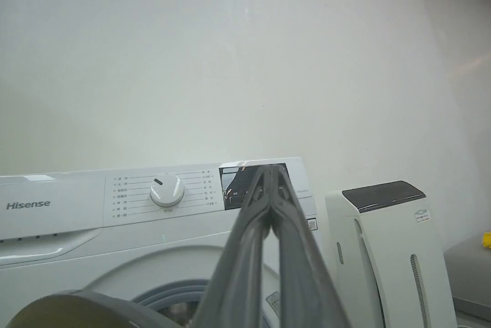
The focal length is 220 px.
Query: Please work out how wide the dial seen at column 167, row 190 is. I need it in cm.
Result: 5.9 centimetres
